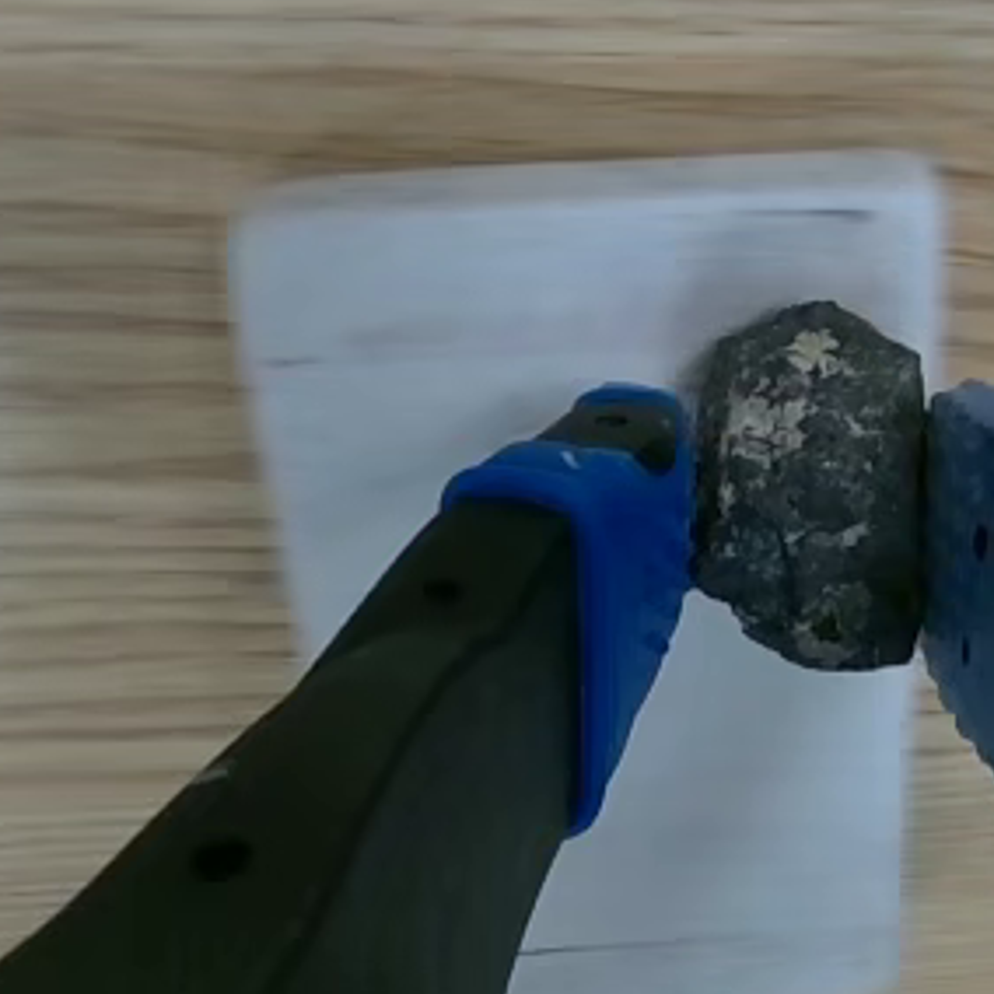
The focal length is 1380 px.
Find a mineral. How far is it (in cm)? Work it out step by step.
Position in the image: (813, 481)
Edges: (810, 302), (810, 666)
Apparent size = 666 − 302 = 364 px
Physical size ≈ 3.5 cm
Distance from the camera = focal length × physical size ÷ apparent size = 1380 × 3.5 ÷ 364 = 13.3 cm
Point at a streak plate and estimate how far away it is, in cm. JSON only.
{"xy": [474, 344], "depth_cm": 11.7}
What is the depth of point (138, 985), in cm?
6.8
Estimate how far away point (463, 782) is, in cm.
9.4
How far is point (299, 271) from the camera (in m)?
0.113
